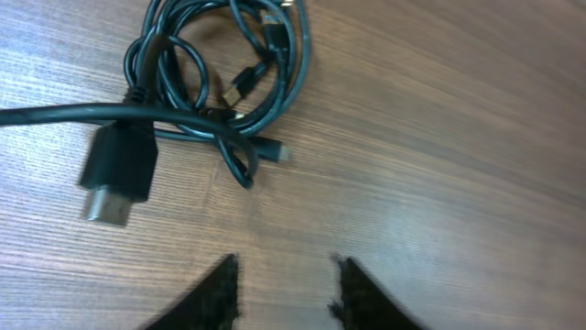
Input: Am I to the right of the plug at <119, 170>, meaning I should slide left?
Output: yes
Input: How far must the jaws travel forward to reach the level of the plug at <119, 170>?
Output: ~1.3 cm
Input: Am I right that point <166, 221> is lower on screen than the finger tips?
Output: no
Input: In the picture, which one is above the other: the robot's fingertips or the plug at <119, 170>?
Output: the plug at <119, 170>
